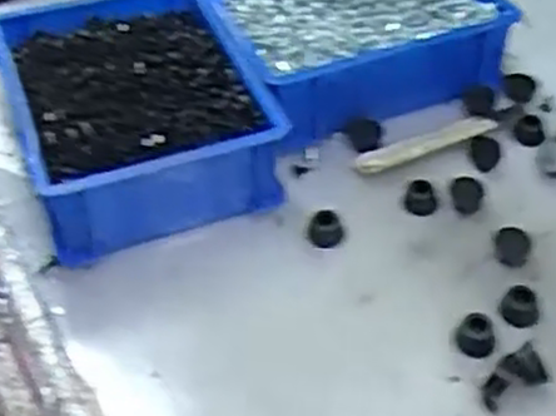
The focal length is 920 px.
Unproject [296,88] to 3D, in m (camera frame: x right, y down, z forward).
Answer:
(0.011, -0.075, 0.582)

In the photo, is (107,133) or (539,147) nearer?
(107,133)

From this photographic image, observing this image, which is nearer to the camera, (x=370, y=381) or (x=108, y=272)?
(x=370, y=381)

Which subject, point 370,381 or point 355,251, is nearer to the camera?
point 370,381

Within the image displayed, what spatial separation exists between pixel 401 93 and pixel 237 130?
14.8cm

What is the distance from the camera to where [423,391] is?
493 mm

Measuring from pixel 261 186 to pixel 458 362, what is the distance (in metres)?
0.18

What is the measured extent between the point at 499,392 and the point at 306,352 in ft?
0.35

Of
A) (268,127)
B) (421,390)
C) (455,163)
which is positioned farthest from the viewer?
(455,163)

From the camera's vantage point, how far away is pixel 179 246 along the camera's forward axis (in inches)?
22.84

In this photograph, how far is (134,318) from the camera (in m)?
0.54

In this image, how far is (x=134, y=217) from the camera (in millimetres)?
569

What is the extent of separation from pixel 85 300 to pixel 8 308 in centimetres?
4.2

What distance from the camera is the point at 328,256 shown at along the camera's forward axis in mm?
564

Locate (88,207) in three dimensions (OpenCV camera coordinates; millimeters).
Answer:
(-107, -1, 542)

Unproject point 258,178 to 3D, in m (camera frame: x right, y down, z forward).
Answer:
(-0.012, -0.019, 0.598)

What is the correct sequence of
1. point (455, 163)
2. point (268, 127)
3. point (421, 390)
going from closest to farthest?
point (421, 390) < point (268, 127) < point (455, 163)

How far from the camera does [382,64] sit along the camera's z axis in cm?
60.2

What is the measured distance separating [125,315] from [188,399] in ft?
0.24

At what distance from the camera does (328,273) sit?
1.835ft

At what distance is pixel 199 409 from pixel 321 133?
0.22 m

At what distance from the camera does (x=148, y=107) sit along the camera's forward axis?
56.6 cm

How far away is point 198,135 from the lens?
21.48 inches
